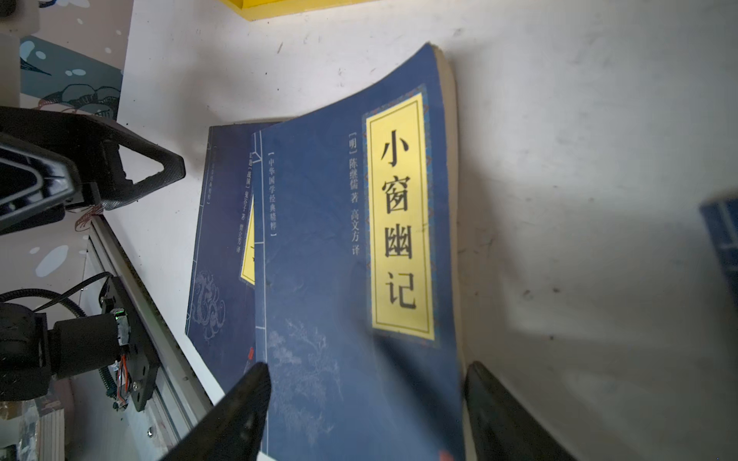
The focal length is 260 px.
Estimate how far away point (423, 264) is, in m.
0.10
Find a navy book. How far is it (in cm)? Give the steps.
Pixel: (219, 327)
Endpoints: (217, 381), (235, 125)
Size in the image = sqrt((235 - 217)**2 + (381 - 125)**2) = 257 px
Physical size ~ 19.3 cm
Depth = focal length * physical size / size in the image = 260 * 19.3 / 257 = 19.5 cm
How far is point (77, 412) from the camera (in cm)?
50.0
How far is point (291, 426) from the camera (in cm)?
14.1
